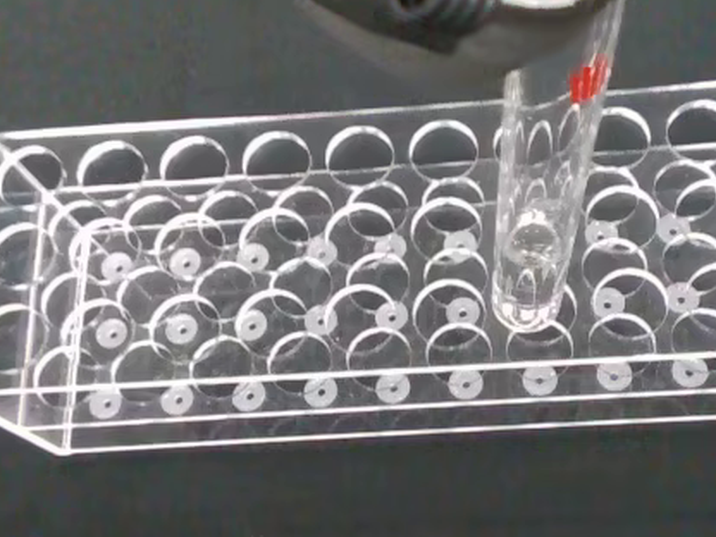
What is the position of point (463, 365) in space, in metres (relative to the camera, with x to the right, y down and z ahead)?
(0.034, 0.032, 0.338)

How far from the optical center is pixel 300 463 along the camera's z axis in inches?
13.25

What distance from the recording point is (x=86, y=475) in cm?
34.7

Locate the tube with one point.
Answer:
(548, 203)

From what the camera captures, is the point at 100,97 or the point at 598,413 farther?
the point at 100,97

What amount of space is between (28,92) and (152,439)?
14.8cm

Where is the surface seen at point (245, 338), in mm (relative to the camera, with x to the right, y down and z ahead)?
(-38, 24, 356)

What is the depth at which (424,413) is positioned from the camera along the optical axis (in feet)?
1.10

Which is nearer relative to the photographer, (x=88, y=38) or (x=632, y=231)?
(x=632, y=231)

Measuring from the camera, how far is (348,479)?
13.08 inches

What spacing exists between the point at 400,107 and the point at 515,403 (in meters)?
0.11

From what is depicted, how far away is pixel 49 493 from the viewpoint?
1.137ft

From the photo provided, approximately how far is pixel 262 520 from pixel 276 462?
0.02m

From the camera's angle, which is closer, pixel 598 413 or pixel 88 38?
pixel 598 413

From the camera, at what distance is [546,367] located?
0.33 metres

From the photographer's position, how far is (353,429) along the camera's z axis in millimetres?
338

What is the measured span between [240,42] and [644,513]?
226 mm

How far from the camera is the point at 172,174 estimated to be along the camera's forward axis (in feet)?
1.25
